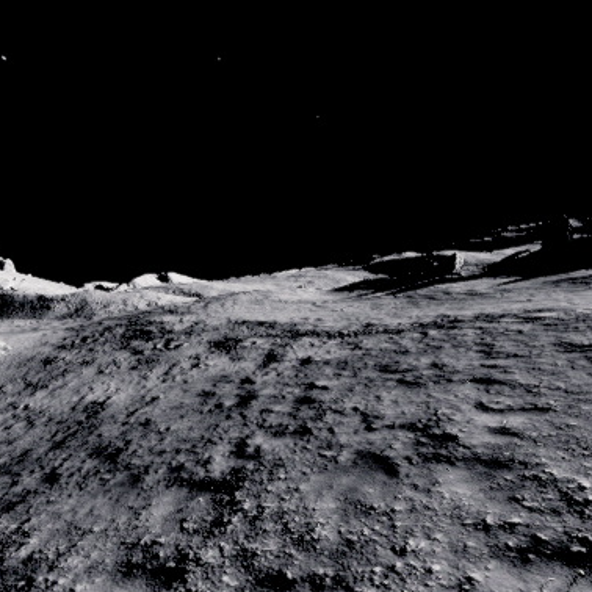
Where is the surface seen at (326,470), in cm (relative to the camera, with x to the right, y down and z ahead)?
(46, 253, 694)

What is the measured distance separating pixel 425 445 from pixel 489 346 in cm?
713

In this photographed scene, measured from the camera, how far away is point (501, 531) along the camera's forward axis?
174 inches

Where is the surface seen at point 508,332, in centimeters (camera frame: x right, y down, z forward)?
(666, 119, 1484)

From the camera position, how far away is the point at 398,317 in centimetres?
2592

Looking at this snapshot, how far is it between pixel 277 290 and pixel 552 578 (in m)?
47.7

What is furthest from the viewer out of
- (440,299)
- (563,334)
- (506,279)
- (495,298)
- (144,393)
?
(506,279)

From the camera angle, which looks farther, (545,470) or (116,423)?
(116,423)

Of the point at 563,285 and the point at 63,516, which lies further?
the point at 563,285

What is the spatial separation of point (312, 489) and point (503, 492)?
2.48m

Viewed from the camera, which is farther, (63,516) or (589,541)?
(63,516)

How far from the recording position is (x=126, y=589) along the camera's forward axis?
5064 mm

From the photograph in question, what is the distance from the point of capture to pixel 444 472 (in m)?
5.99

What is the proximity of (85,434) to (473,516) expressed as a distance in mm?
10797

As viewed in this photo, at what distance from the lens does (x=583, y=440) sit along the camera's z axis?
19.7 ft

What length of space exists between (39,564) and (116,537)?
0.85 m

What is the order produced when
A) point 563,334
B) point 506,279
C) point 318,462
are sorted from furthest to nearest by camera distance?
point 506,279
point 563,334
point 318,462

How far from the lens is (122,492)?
8041 millimetres

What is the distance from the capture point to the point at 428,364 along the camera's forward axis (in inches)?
490

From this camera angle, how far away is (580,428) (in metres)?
6.44

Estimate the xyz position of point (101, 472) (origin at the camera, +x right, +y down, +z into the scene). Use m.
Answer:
(-3.52, 3.31, 9.49)

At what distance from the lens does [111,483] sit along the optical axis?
28.4 feet

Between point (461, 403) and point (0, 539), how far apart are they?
291 inches
